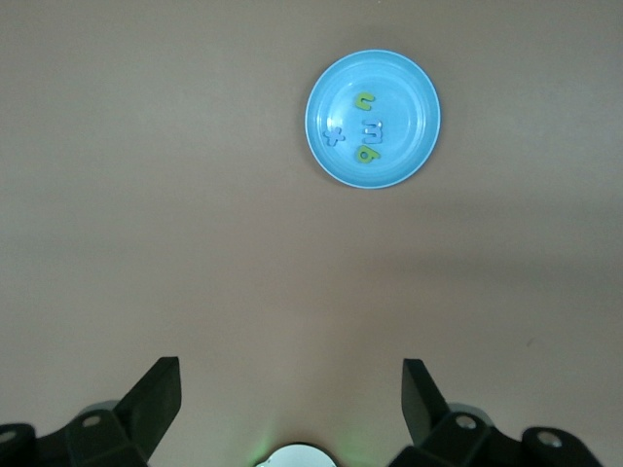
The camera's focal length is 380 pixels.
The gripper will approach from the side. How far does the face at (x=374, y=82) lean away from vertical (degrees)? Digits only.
84
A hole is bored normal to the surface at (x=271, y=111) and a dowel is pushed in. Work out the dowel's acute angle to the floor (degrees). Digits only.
90
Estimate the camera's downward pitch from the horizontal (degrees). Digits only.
77
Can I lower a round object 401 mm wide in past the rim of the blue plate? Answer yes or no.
No
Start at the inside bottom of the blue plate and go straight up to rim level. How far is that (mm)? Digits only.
21
